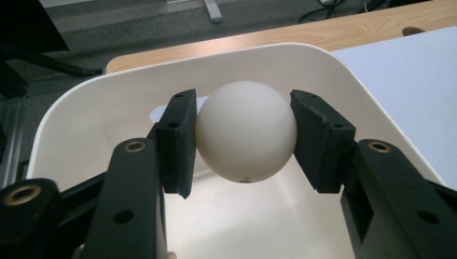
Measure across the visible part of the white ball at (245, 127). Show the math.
Real size ≈ 4.7 cm
Edges: (245, 81), (245, 181)
Size in the image = 181 - 81 = 100 px
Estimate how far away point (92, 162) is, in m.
0.167
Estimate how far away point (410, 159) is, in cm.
11.5
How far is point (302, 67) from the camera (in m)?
0.166
